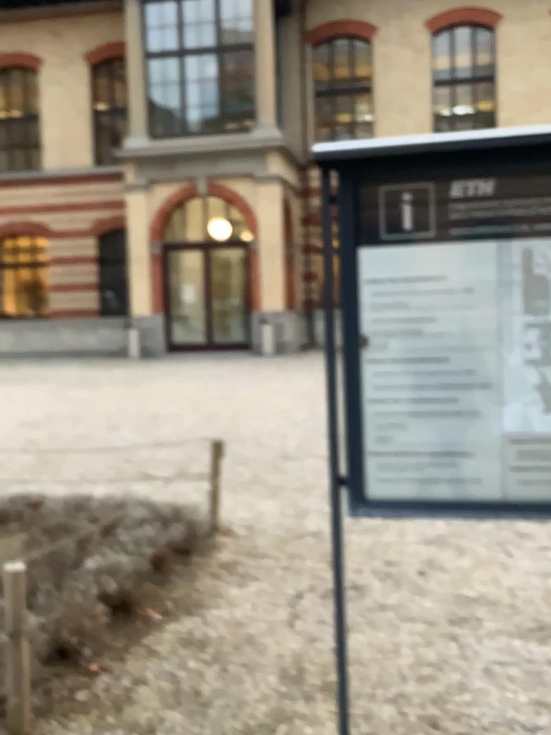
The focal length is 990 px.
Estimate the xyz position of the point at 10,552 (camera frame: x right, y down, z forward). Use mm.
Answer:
(-1252, 874, 4657)

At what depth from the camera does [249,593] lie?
490 centimetres

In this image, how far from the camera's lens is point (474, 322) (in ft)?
10.0

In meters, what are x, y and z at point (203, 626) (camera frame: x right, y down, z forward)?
(-0.32, 1.16, 4.48)

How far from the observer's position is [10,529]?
4.93 meters

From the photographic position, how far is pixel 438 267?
10.1 ft

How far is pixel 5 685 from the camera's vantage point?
11.9 feet

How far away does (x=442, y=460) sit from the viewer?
3.10 meters

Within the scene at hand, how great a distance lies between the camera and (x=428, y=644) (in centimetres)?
431

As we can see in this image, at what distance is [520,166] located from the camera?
2.98m

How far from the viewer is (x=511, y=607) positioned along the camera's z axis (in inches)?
189
